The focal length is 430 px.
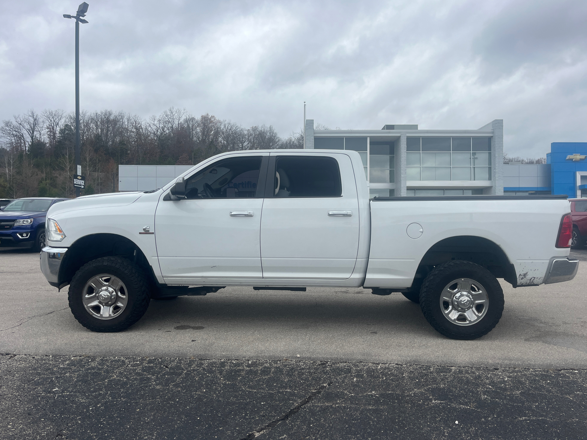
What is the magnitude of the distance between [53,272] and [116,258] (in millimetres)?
708

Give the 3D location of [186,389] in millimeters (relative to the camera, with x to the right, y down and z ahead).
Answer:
(-833, 1323, 3364)

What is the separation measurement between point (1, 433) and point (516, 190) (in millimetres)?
40479

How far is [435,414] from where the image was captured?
2.95 m

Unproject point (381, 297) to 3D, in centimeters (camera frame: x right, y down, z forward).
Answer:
(140, 124, 683)

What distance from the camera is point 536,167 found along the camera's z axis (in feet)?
123

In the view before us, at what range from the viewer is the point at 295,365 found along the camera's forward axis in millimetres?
3871

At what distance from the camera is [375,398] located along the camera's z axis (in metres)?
3.20

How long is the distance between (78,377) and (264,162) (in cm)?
281

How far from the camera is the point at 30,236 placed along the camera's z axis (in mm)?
12563

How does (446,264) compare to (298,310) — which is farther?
(298,310)

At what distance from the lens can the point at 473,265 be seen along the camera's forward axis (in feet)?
14.9

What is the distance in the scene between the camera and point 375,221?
460 centimetres

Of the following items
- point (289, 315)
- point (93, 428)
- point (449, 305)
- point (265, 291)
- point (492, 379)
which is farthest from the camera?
point (265, 291)

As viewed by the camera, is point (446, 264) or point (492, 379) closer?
point (492, 379)

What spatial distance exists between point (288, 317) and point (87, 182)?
55.9m

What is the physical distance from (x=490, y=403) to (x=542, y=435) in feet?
1.48

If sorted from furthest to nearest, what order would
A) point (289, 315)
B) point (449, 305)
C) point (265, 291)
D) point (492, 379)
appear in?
point (265, 291)
point (289, 315)
point (449, 305)
point (492, 379)

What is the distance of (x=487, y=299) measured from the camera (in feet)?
14.7

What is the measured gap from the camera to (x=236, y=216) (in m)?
4.71

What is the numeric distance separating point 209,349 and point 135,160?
6749 centimetres

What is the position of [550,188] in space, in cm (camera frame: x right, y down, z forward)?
(2262, -274, 3773)

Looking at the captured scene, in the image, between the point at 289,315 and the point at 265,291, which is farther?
the point at 265,291
